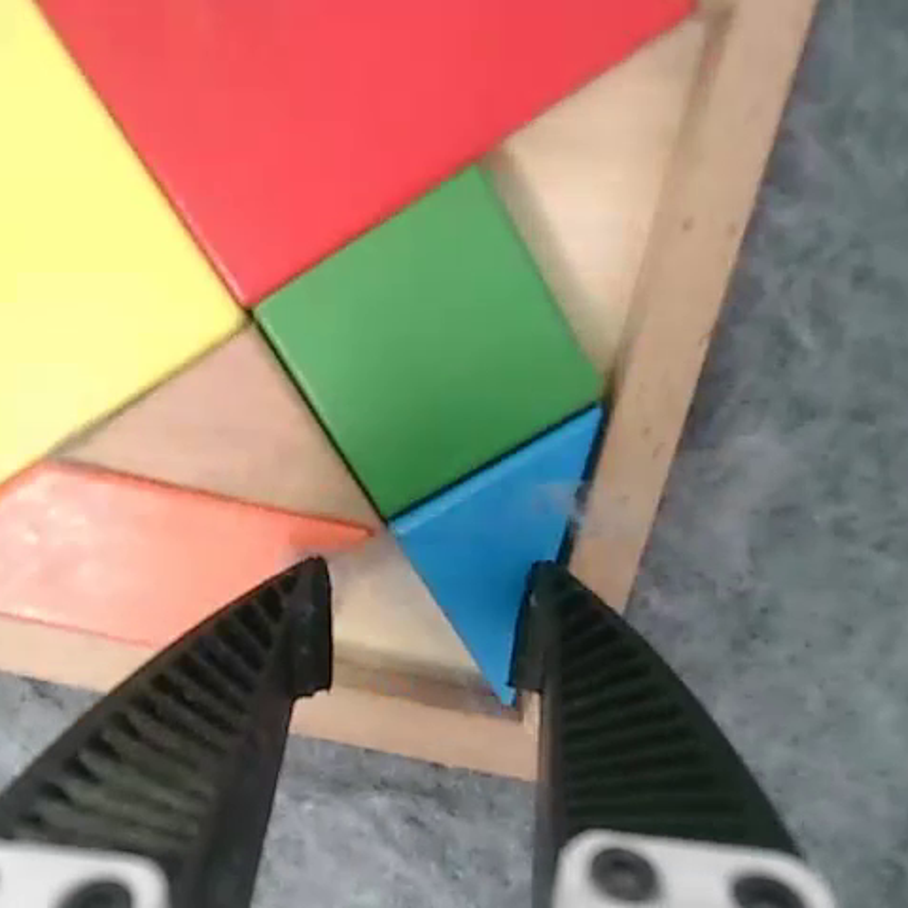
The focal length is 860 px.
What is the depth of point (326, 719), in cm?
14.4
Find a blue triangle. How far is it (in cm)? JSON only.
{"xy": [475, 540], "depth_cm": 13.4}
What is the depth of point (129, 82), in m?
0.12
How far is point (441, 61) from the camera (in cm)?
11.7
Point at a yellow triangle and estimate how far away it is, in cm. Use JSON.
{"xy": [46, 292], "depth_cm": 12.8}
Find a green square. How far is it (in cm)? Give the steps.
Position in the image: (428, 349)
Edge pixels: (318, 412), (542, 278)
Apparent size = sqrt((542 - 318)^2 + (412 - 278)^2) = 261 px
Actual size ≈ 3.8 cm
Distance from the camera = focal length * actual size / apparent size = 860 * 3.8 / 261 = 12.5 cm
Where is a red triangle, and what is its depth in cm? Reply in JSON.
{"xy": [290, 122], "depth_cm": 11.9}
